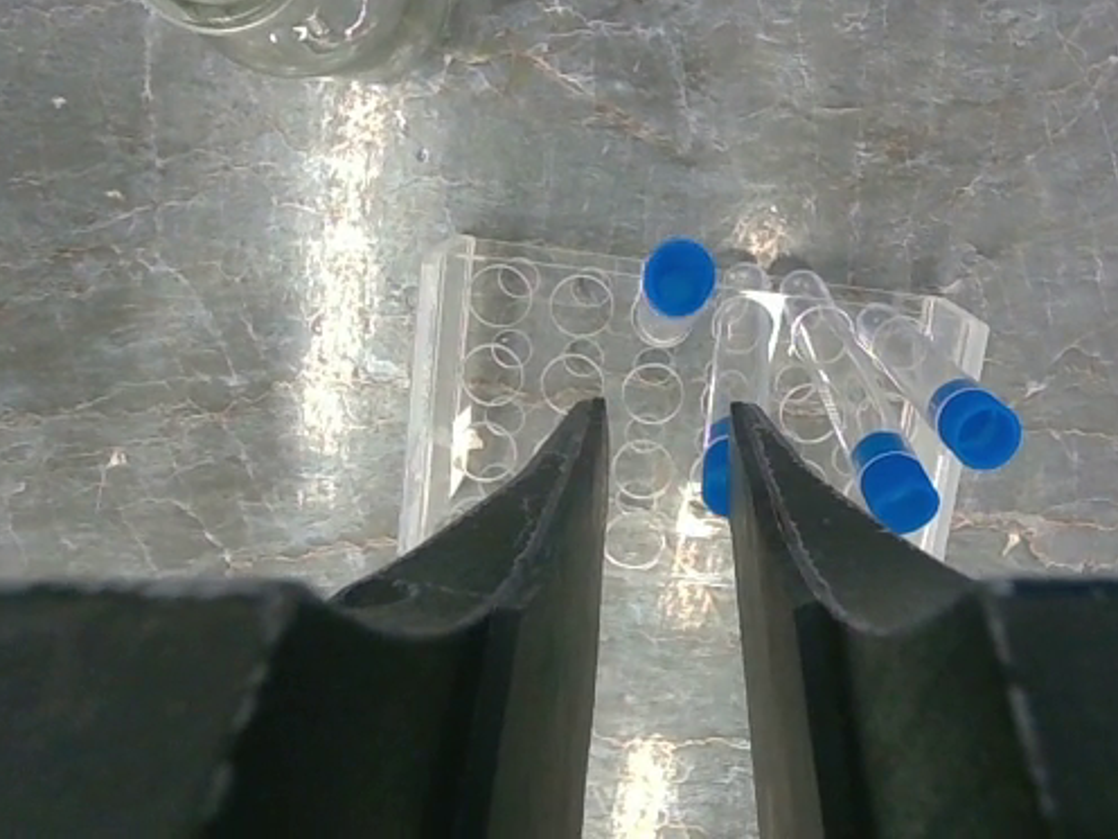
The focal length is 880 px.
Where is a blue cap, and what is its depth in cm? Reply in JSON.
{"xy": [898, 490], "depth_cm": 16.3}
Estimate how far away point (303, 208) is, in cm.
23.0
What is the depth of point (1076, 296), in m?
0.240
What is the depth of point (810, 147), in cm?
23.0
